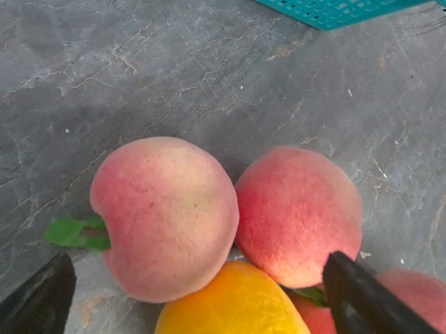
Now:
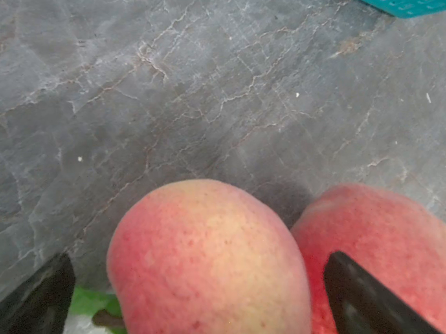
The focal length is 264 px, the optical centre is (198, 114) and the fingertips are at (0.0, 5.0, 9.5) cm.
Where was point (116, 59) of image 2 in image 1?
[95, 56]
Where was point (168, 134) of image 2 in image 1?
[137, 114]
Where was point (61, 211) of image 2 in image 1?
[53, 170]
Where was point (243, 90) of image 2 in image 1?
[197, 83]
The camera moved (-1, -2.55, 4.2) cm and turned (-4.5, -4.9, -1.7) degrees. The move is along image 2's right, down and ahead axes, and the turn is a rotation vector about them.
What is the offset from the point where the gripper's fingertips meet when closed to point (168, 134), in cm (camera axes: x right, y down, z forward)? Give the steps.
In image 1: (137, 114)
Lens distortion: small
Corrected for the turn = (137, 114) rotated by (4.5, 4.9, 1.7) degrees = (161, 92)
Disparity in y = 92 − 134 = -42 px
Pixels from centre = 92 − 114 = -22 px
Depth = (focal length × move down − pixels from centre × move ahead) ÷ disparity = (264 × (-2.55) − (-22) × 4.2) ÷ (-42) = (-673.2 − (-92.4)) ÷ (-42) = -580.8 ÷ (-42) = 13.8 cm
Right of the camera = (x − centre x) × depth ÷ focal length = (168 − 198) × 13.8 ÷ 264 = -1.6 cm
Down from the camera = (y − centre y) × depth ÷ focal length = (134 − 114) × 13.8 ÷ 264 = 1.0 cm
Offset = (right, down, depth) − fingertips = (-1.6, 1.0, 13.8) − (0.0, 5.0, 9.5) = (-1.6, -4.0, 4.3) cm
Between the fingers? no
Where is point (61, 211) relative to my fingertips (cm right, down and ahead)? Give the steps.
In image 1: (53, 170)
Lens distortion: small
Corrected for the turn = (53, 170) rotated by (4.5, 4.9, 1.7) degrees = (82, 143)
Disparity in y = 143 − 211 = -68 px
Pixels from centre = 143 − 114 = 29 px
Depth = (focal length × move down − pixels from centre × move ahead) ÷ disparity = (264 × (-2.55) − 29 × 4.2) ÷ (-68) = (-673.2 − 121.8) ÷ (-68) = -795 ÷ (-68) = 11.7 cm
Right of the camera ≈ -6.1 cm
Down from the camera ≈ 4.0 cm
Offset = (right, down, depth) − fingertips = (-6.1, 4.0, 11.7) − (0.0, 5.0, 9.5) = (-6.1, -1.0, 2.2) cm
Between the fingers? no
